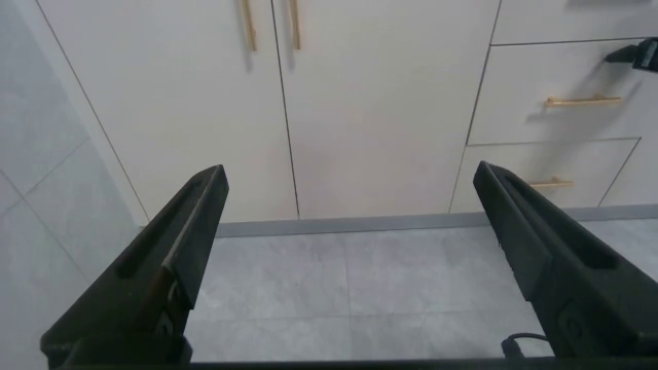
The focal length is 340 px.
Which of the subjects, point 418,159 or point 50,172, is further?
point 418,159

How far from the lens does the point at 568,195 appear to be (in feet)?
3.063

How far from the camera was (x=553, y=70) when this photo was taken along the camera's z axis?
69.7 cm

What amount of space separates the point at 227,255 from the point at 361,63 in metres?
0.667

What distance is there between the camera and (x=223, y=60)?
25.70 inches

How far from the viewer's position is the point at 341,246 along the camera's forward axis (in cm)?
101.2

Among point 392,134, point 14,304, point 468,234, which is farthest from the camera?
point 468,234

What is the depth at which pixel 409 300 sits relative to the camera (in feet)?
2.823

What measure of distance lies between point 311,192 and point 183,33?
0.461 metres

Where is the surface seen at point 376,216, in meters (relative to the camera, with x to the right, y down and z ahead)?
(0.139, 0.081, 0.947)

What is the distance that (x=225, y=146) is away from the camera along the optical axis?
0.780 meters

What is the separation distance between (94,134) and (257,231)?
0.498 metres

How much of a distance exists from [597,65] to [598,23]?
0.302ft

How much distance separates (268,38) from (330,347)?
26.79 inches

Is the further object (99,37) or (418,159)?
(418,159)

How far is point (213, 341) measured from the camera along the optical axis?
0.783 metres

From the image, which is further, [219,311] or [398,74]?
[219,311]

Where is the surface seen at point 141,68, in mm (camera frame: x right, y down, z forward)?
(-369, -236, 653)

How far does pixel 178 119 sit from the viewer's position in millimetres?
729

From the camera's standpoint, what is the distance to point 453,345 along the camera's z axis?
0.768m

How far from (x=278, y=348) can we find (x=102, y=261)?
1.492ft

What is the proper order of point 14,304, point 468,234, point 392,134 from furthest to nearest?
point 468,234
point 392,134
point 14,304

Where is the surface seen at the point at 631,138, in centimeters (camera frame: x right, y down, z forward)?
(76.4, -12.3, 82.1)
